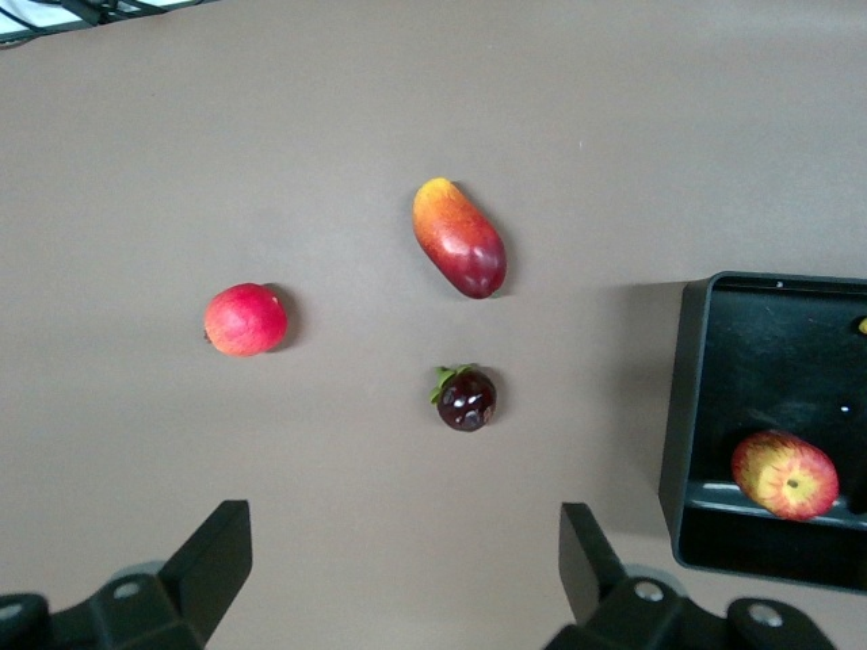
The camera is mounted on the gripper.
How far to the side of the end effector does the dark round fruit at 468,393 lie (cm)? The TCP must translate sideways to align with the dark round fruit at 468,393, by 3.8 cm right.
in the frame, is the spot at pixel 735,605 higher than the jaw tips No.
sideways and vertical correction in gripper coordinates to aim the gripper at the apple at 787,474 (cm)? In the gripper's frame, pointing the fingers straight at the apple at 787,474 calls for a shift of 30.2 cm right and 8.1 cm down.
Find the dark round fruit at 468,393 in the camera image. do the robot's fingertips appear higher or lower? In the camera image, the robot's fingertips appear lower than the dark round fruit at 468,393.
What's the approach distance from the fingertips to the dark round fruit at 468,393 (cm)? For the fingertips to be even with the dark round fruit at 468,393, the arm must advance 33.1 cm.
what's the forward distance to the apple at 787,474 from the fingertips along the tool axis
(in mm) The axial distance from the jaws to the apple at 787,474 is 264 mm.
